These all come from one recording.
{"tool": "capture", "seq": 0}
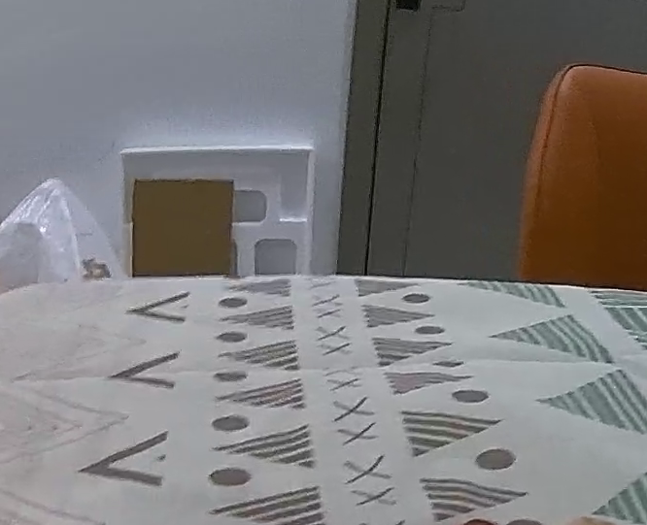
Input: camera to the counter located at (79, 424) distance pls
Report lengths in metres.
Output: Approximately 0.36 m.
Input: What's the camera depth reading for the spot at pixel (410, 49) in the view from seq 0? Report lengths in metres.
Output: Around 1.63 m.
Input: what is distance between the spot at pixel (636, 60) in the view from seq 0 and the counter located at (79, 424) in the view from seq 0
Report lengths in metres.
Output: I'd say 1.65 m.
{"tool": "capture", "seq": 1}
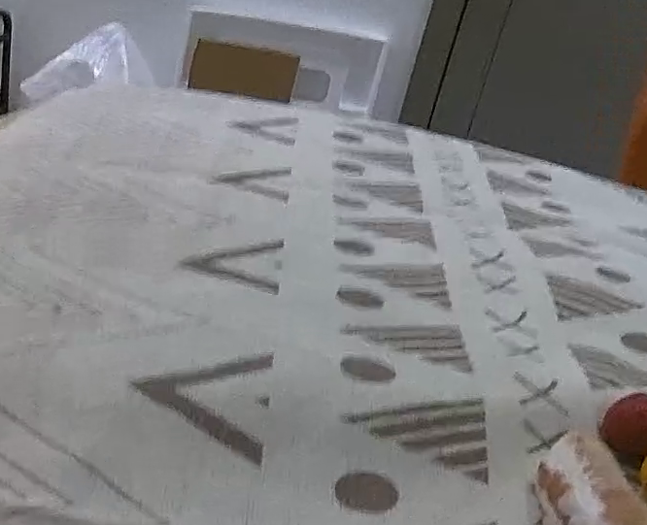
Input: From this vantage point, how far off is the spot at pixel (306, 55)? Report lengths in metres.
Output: Maybe 1.64 m.
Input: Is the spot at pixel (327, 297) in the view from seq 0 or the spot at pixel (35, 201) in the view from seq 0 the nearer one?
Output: Looks like the spot at pixel (327, 297) in the view from seq 0.
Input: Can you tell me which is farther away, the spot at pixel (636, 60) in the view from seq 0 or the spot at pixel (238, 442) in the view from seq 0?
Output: the spot at pixel (636, 60) in the view from seq 0
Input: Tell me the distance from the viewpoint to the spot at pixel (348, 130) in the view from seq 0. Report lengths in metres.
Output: Looks like 1.70 m.
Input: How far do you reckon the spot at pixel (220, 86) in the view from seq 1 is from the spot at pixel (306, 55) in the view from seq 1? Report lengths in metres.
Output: It comes to 0.21 m.
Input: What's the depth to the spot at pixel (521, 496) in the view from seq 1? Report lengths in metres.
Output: About 0.21 m from the camera.
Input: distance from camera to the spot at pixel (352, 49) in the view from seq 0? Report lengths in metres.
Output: The depth is 1.64 m.
